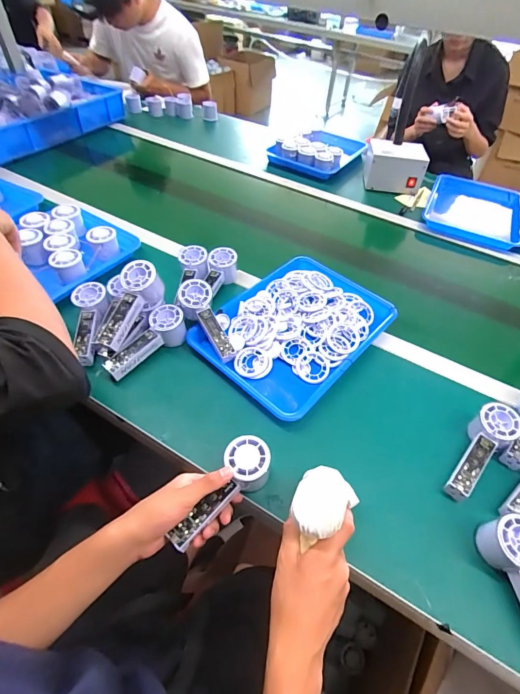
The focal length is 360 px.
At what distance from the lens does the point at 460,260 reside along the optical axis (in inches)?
42.31

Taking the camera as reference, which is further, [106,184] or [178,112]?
[178,112]

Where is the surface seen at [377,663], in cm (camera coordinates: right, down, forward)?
(28.6, 75.7, 88.1)

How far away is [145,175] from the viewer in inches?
42.07

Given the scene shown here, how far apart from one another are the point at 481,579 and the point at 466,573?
0.016 m

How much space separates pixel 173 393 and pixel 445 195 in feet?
3.769

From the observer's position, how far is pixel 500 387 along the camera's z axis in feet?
2.043

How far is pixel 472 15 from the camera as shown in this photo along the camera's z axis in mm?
372

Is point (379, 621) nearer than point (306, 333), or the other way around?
point (306, 333)

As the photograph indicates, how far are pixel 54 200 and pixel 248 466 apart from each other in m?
0.865

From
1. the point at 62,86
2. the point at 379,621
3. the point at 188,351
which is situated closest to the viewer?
the point at 188,351

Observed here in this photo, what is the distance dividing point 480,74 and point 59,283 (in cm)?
153.6

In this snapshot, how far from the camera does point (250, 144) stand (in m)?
1.240

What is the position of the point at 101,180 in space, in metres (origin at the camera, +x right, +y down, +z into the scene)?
(-0.470, -0.498, 1.091)

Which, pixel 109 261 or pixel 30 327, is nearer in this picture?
pixel 30 327

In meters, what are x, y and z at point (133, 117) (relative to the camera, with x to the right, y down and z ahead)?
(-0.453, -0.836, 1.311)

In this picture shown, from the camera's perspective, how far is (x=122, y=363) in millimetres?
594

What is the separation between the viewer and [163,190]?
3.451ft

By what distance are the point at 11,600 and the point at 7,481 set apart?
0.899 feet

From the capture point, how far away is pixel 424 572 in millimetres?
464

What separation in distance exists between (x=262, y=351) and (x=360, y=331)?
0.625 feet

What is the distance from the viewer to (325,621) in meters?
0.364

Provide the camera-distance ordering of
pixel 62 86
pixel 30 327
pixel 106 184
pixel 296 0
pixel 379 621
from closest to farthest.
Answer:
pixel 30 327 < pixel 296 0 < pixel 379 621 < pixel 106 184 < pixel 62 86
